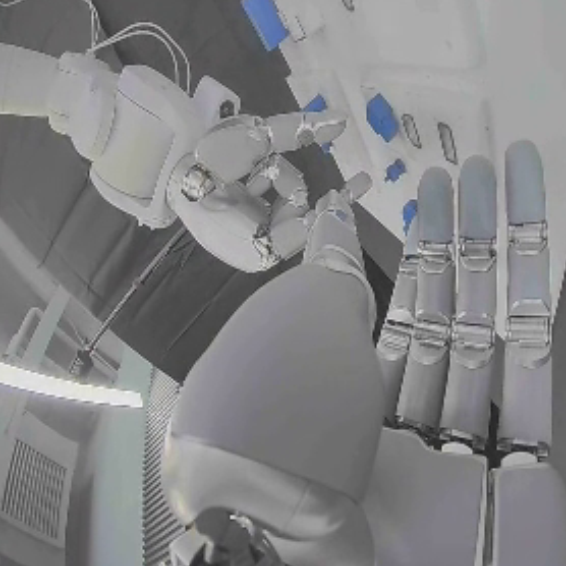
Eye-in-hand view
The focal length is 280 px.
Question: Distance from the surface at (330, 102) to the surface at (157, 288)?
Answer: 1244 millimeters.

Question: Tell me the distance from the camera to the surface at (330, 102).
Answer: 281 millimeters.

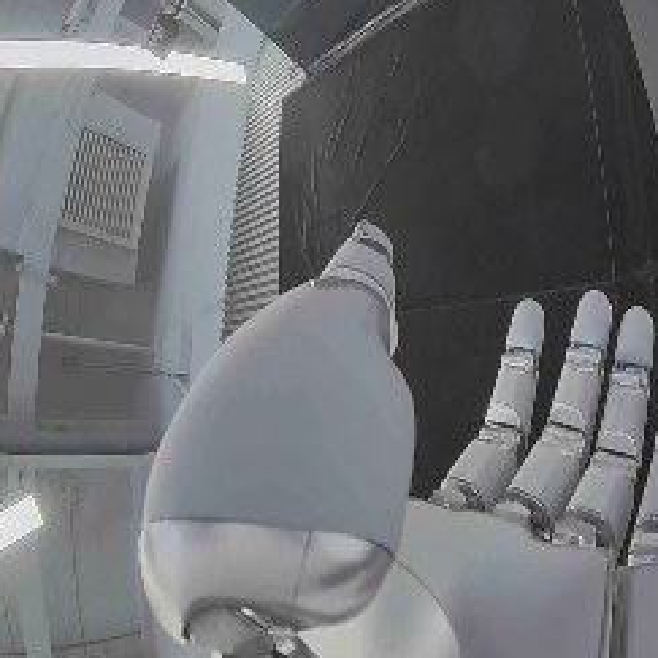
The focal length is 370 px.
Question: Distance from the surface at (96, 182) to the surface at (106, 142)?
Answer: 231 millimeters.

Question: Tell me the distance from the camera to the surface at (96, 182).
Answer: 2215 millimeters.

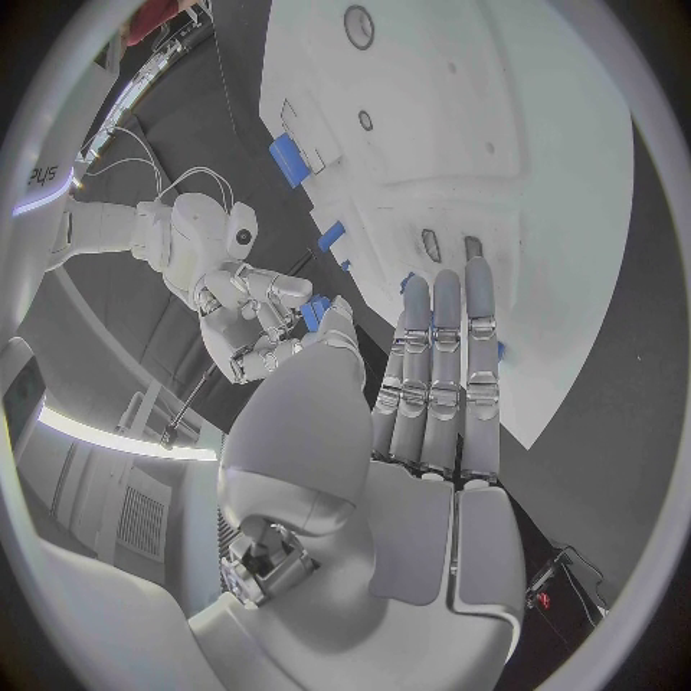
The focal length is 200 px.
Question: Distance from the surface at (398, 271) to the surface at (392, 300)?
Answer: 65 millimeters.

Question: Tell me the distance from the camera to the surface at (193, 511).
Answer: 1343 millimeters.

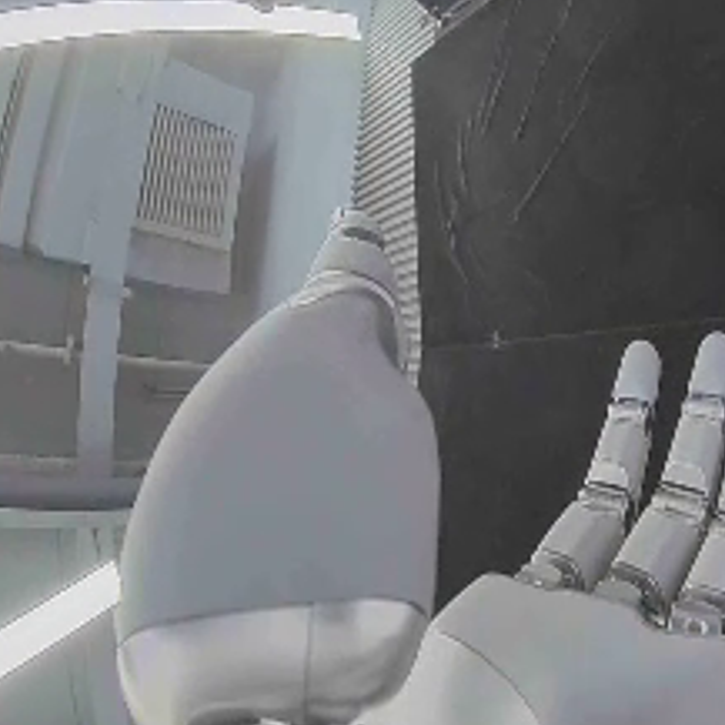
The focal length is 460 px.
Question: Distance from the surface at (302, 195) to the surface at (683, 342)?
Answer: 1870 millimeters.

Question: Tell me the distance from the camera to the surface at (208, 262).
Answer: 2492 millimeters.

